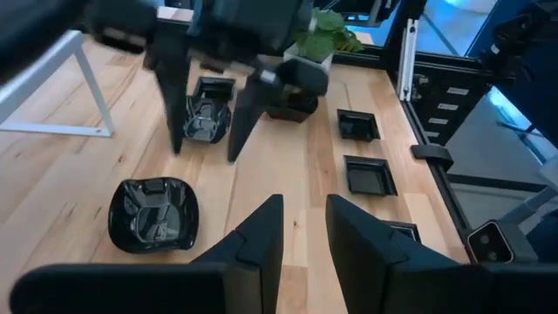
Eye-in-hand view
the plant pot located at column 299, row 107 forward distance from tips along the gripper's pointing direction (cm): 33
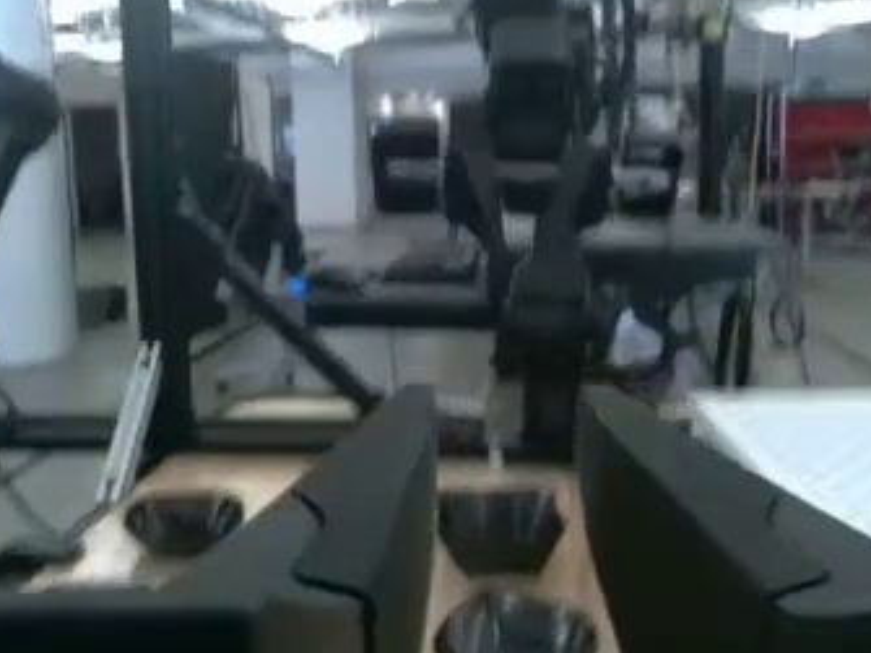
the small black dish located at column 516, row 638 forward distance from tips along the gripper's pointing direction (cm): 25
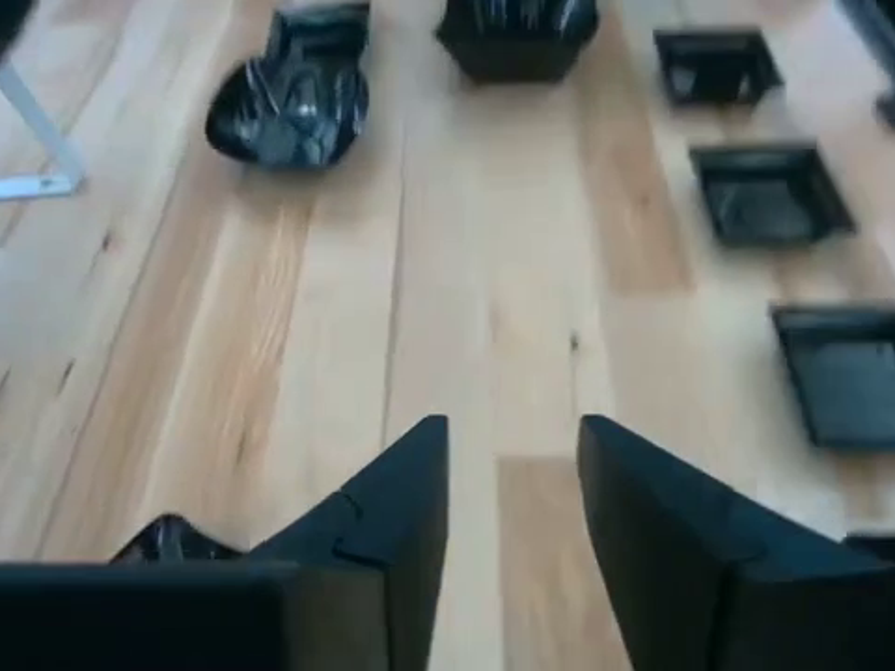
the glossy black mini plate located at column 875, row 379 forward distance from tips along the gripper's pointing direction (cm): 11
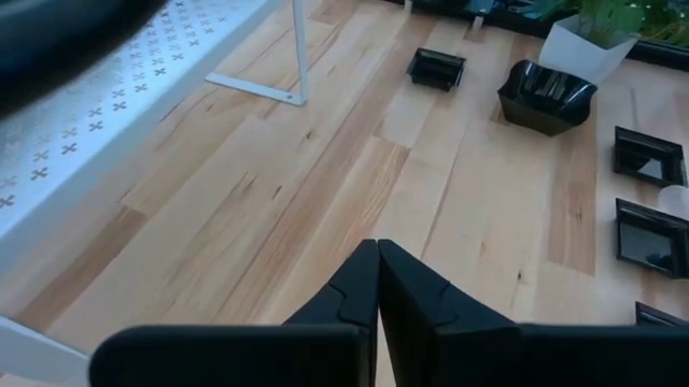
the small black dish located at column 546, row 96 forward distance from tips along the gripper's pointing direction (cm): 31
